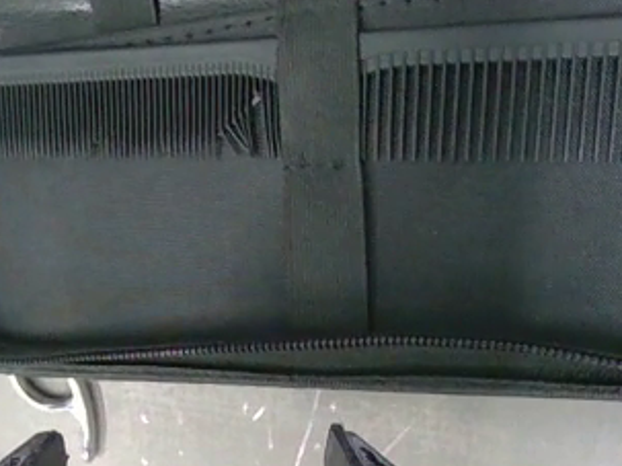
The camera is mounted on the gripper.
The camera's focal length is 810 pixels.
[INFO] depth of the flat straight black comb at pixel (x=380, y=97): 19 centimeters
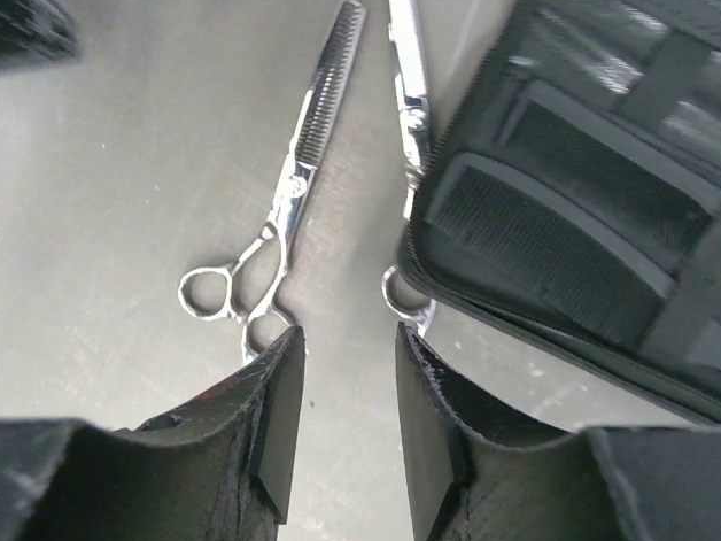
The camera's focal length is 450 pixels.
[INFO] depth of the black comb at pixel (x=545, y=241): 17 centimeters
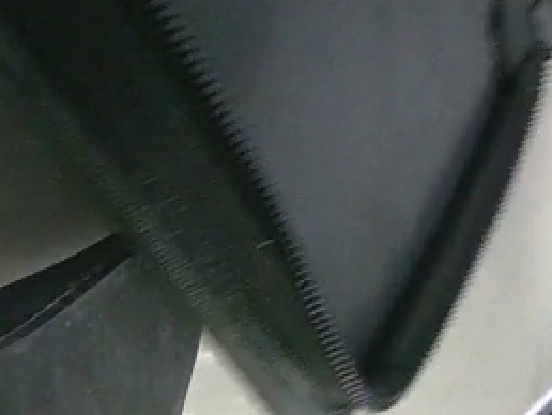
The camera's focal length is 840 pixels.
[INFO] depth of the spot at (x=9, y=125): 13 centimeters
